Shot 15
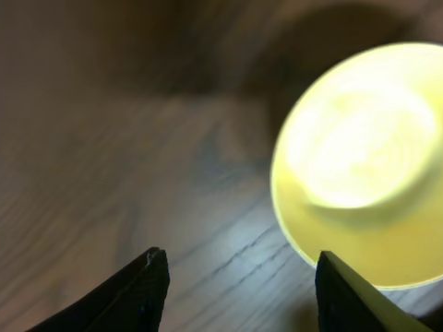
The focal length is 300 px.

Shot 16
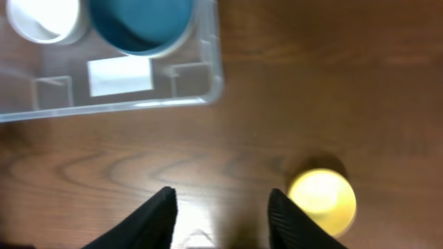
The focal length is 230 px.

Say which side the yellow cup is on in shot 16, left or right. right
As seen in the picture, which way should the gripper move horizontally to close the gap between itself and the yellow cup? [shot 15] right
